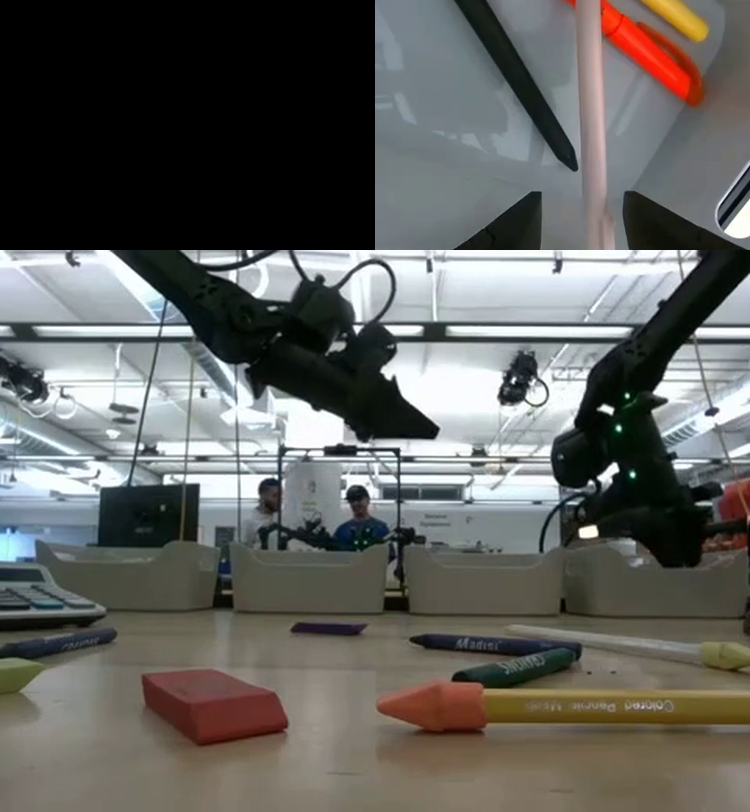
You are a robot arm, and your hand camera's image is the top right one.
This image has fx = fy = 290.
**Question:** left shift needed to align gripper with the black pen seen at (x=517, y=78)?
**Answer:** Yes

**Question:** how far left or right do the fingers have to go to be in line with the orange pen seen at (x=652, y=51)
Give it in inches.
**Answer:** Right 1.2 inches

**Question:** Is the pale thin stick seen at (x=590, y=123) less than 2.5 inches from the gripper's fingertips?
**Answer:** Yes

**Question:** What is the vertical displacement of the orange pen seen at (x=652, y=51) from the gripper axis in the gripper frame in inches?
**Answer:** Up 2.1 inches

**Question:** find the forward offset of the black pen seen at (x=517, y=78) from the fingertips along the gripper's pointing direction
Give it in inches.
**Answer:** 1.2 inches

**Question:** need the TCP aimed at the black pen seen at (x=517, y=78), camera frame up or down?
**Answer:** Up

